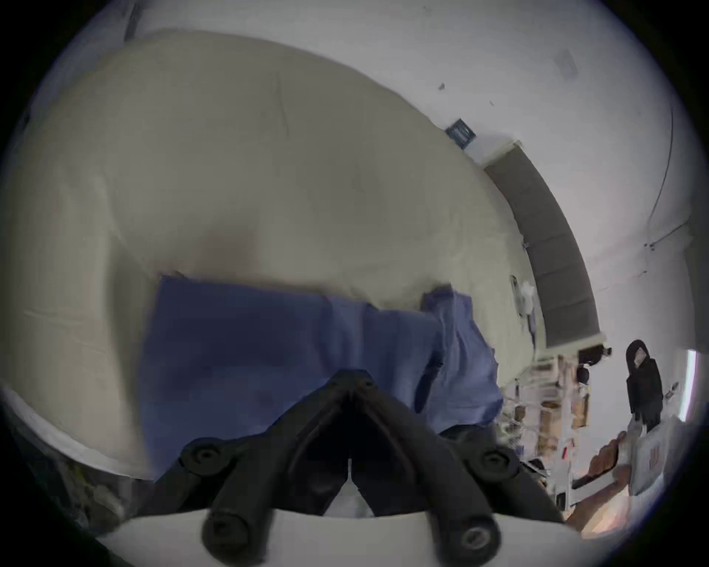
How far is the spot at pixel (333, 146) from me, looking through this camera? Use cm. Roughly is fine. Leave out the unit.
23
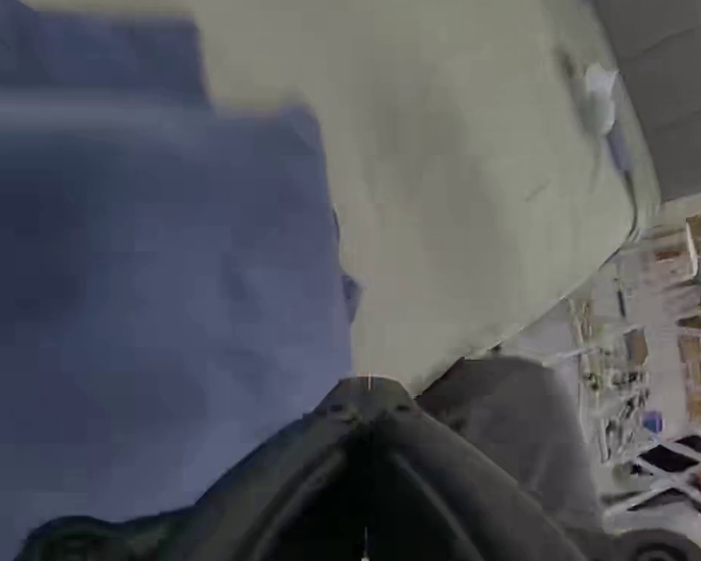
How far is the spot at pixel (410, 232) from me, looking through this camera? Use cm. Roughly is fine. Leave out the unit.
26
